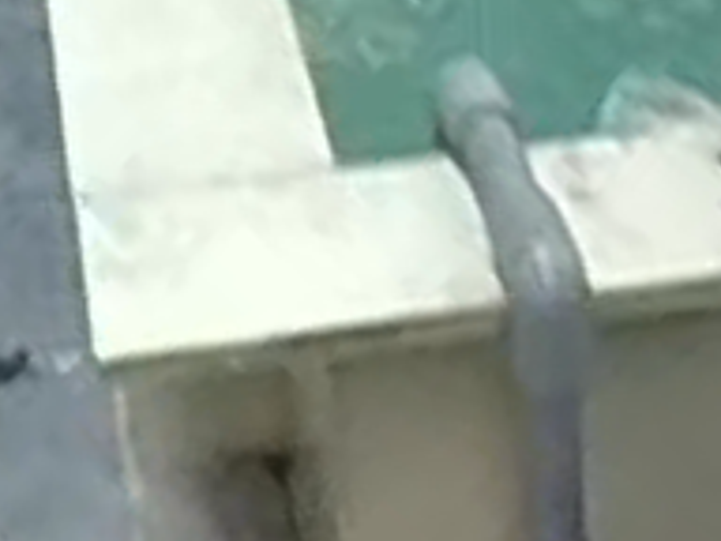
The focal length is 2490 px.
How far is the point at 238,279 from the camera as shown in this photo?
2.989 feet

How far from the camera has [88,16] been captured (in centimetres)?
109.5

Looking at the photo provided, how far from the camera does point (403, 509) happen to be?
1.117 metres

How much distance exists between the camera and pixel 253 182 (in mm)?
964

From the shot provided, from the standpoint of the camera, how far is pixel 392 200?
3.051ft

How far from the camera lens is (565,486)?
0.909 m

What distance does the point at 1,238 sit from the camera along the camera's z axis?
68.50 inches

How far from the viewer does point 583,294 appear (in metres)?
0.873
